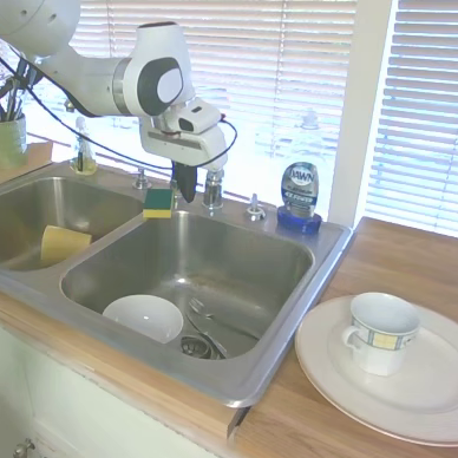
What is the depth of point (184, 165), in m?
0.887
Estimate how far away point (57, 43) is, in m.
0.539
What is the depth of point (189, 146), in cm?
83.5
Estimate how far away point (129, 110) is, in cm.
72.0
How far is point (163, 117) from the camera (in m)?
0.808
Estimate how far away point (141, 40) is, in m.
0.732
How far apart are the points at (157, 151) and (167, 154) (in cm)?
2.8
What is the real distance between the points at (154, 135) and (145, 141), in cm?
3.3
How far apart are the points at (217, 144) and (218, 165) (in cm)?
3.8
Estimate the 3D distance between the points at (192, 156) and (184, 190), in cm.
10.7
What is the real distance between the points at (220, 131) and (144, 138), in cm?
18.2
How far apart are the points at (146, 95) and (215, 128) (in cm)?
16.4
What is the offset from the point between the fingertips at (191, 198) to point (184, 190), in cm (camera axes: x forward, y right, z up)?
-1.7, -1.5, 1.6
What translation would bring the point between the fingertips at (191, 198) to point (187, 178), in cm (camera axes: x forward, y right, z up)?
-4.4, -1.2, 3.9
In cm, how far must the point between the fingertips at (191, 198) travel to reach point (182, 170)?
7.5
